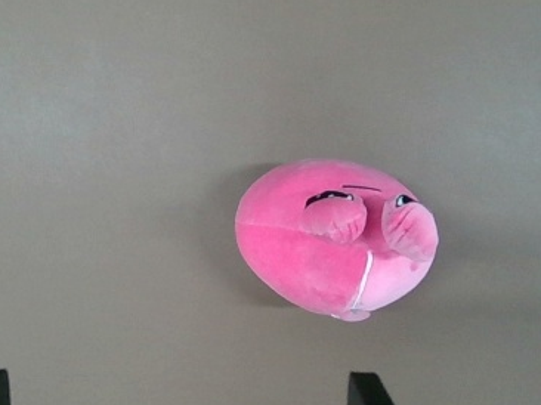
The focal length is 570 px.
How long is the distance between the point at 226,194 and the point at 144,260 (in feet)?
0.391

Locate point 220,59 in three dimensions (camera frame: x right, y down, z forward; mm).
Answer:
(-56, -157, 626)

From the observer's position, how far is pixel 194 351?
645 millimetres

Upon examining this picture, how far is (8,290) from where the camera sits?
2.050 feet

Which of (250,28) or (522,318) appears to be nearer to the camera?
(250,28)

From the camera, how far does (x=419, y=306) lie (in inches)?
26.00

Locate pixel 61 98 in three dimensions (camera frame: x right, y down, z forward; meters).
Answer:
(-0.233, -0.116, 0.615)

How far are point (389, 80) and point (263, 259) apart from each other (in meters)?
0.251

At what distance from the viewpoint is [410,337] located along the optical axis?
0.662 m

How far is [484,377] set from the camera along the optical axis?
67.1 cm

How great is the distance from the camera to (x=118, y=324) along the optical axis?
63.7 centimetres

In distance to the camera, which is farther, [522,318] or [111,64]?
[522,318]

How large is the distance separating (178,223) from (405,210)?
0.883 feet

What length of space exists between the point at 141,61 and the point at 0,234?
251mm

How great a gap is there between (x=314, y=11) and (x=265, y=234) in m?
0.263

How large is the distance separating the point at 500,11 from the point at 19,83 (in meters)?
0.535

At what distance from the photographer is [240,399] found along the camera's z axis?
0.652 m

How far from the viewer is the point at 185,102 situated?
0.626 meters

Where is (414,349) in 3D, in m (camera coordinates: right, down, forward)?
(0.159, 0.165, 0.663)

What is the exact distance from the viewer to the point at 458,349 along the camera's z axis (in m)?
0.667
